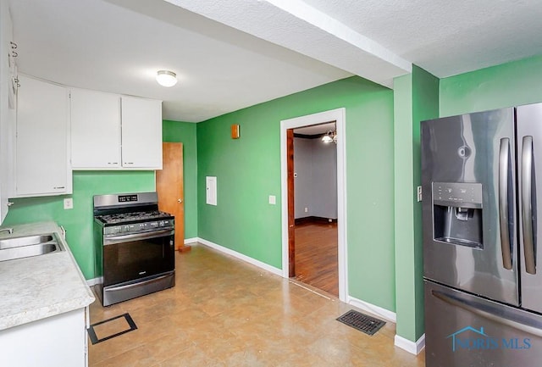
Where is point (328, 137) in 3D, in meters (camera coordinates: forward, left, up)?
(6.38, -1.30, 1.04)

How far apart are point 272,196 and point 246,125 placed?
1211 millimetres

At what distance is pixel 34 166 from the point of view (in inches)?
114

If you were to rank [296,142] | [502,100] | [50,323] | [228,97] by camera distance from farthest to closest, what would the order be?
[296,142]
[228,97]
[502,100]
[50,323]

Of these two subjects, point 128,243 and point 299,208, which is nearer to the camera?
point 128,243

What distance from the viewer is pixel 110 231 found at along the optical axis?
10.2 feet

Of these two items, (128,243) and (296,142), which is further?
(296,142)

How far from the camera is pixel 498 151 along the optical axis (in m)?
1.64

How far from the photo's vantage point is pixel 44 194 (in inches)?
117

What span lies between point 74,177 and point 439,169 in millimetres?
3957

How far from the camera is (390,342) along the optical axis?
237cm

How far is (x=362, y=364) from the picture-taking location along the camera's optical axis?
2119 millimetres

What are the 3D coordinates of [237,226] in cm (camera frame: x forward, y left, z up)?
(466, 55, -72)

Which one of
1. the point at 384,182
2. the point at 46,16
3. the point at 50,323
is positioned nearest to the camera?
the point at 50,323

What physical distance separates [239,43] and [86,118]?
2.30m

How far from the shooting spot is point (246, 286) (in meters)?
3.54

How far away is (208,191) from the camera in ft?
17.5

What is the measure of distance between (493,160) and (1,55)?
98.8 inches

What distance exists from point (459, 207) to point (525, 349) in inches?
32.8

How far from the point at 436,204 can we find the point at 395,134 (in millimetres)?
699

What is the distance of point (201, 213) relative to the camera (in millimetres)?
5582

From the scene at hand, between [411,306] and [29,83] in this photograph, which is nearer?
[411,306]

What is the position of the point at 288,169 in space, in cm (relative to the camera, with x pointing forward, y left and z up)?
(374, -23, 19)
